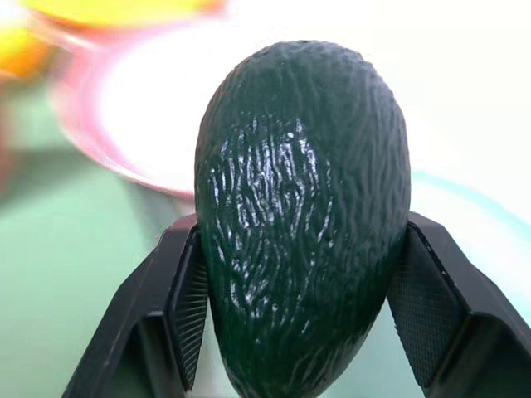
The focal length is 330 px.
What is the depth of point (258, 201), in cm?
6.5
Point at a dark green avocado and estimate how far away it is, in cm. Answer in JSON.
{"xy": [303, 176], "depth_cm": 6.5}
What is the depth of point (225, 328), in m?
0.068
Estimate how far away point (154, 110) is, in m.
0.220
